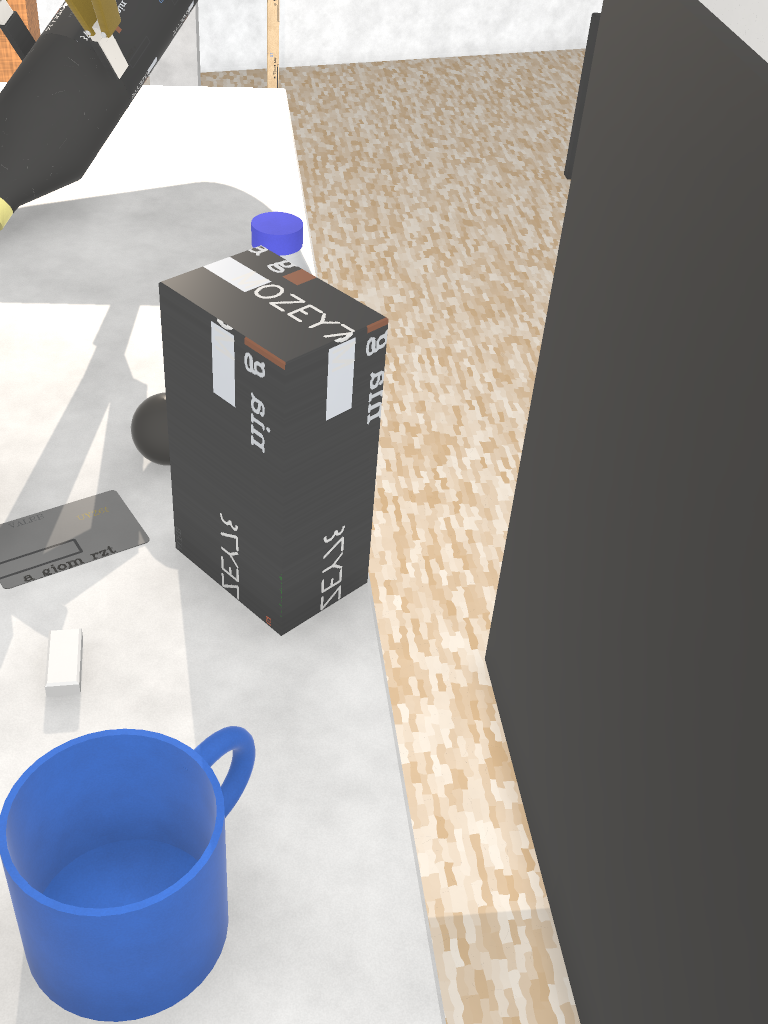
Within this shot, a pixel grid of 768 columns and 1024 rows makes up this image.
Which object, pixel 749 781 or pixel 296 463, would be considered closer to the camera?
pixel 296 463

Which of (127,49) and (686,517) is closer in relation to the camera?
(127,49)

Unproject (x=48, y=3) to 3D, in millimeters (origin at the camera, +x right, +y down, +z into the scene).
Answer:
(-1049, -1591, 3588)

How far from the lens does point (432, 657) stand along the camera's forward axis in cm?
188.6

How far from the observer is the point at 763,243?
2.924 feet

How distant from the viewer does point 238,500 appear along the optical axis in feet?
1.918

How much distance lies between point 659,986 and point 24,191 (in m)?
0.959

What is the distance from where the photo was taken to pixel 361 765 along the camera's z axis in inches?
21.73

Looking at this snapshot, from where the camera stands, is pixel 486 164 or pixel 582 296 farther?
pixel 486 164

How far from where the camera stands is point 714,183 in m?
0.975

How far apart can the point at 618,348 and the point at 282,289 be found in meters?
0.732

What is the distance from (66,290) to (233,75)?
3.302 m

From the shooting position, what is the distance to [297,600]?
0.607m

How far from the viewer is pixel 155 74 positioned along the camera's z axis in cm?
208.9

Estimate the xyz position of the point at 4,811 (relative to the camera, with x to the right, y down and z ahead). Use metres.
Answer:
(-0.142, 0.112, 0.430)

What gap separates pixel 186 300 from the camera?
1.774 ft

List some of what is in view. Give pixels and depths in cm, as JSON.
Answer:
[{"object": "mug", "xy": [118, 853], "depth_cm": 50.1}, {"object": "box", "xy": [272, 431], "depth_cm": 53.4}]

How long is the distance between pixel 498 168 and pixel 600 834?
2541mm
